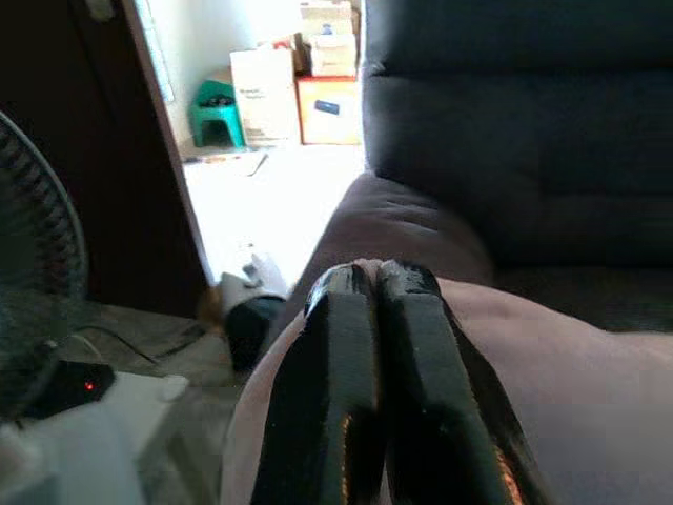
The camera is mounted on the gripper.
Along the camera's viewing axis, the spot at <207, 481> is 795 mm out.
Depth-wise, of the spot at <374, 64> and the spot at <101, 404>, the nearer is the spot at <101, 404>.
The spot at <220, 279> lies at a distance from the spot at <26, 149> of about 895 mm.
The spot at <26, 149> lies at roughly 322 mm from the camera.
Looking through the camera, the spot at <49, 220> is about 350 mm away.
Of the spot at <69, 464> and the spot at <220, 279>, the lower depth value goes to the spot at <69, 464>.
